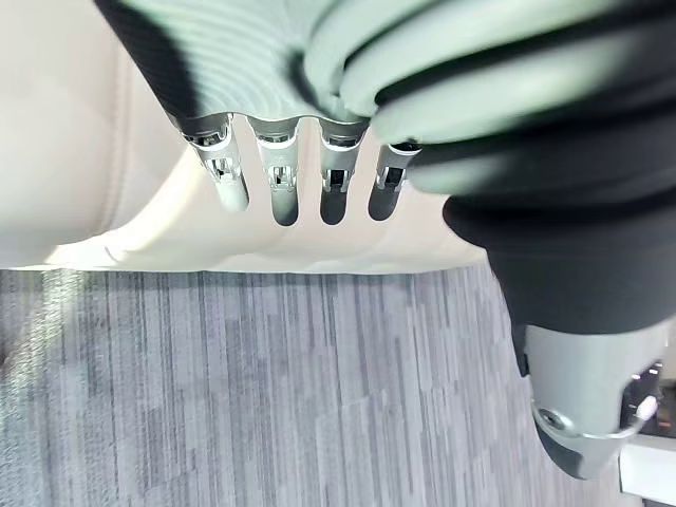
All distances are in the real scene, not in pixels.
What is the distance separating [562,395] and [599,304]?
3.9 cm

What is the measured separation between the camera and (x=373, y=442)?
0.871 meters

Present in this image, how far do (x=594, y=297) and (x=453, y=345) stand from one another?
129.6cm

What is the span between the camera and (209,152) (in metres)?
0.112

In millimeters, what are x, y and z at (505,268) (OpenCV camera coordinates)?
(35, 1, 71)

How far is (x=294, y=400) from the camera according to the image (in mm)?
725

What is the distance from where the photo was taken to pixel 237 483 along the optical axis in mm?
606

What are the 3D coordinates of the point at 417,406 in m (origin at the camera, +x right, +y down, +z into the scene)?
(0.228, 0.457, 1.026)

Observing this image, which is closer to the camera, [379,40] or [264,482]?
[379,40]

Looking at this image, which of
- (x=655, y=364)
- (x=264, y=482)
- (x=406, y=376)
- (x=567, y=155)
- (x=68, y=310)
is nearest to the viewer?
(x=567, y=155)

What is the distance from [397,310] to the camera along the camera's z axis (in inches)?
40.12

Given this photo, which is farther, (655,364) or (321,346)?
(321,346)

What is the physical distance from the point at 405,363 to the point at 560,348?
98.5 centimetres

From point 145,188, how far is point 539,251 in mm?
240

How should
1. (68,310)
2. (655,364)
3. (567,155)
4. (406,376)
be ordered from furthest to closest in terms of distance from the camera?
(406,376), (68,310), (655,364), (567,155)

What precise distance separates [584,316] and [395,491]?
1055mm

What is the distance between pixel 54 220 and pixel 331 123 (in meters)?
0.211

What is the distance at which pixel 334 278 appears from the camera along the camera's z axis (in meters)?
0.854

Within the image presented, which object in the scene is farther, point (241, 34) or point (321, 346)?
point (321, 346)

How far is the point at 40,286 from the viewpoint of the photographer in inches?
17.68

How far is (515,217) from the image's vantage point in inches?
2.45

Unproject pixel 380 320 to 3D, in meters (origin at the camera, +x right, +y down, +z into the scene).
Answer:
(0.103, 0.171, 0.957)

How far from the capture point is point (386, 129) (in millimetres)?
67
